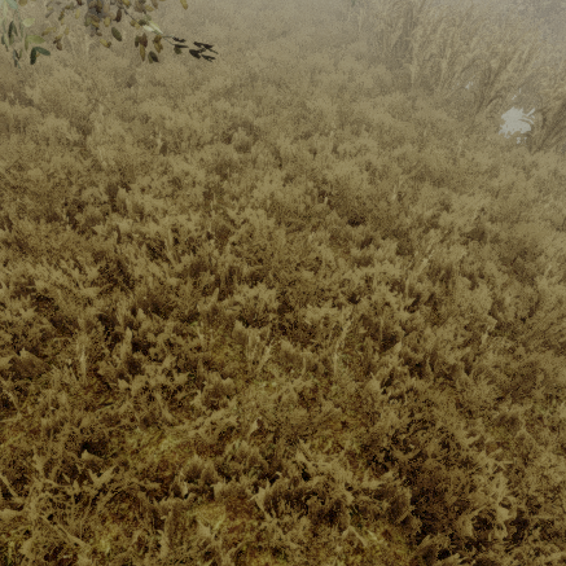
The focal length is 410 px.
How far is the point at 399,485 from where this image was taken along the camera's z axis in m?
2.84

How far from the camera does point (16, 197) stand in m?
4.75

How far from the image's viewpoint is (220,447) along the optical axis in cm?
328

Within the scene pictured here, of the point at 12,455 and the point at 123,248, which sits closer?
the point at 12,455

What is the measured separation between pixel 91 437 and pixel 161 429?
20.3 inches

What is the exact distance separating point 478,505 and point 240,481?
5.18 feet

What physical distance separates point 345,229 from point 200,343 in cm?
257

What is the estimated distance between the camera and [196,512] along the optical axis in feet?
9.57

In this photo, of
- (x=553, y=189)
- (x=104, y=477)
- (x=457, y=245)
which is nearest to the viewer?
(x=104, y=477)

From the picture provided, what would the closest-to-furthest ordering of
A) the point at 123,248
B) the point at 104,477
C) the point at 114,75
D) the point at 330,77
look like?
the point at 104,477
the point at 123,248
the point at 114,75
the point at 330,77

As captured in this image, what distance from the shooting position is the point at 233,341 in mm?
4074

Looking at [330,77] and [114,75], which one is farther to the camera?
[330,77]

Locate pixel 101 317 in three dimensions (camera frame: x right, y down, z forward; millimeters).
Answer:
(-1668, 328, 3936)

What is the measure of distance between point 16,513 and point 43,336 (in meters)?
1.83

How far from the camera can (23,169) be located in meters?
5.38

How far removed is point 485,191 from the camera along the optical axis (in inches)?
266

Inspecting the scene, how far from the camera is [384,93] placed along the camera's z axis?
9280mm

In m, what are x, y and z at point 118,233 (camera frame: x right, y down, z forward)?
(-1.90, -0.57, 4.96)

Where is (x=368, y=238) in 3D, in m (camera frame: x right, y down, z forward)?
(1.15, -0.58, 5.46)

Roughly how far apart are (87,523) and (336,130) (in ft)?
23.1

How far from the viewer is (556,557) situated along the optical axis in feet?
8.34

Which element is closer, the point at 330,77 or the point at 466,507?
the point at 466,507

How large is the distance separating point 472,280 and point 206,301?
333 cm
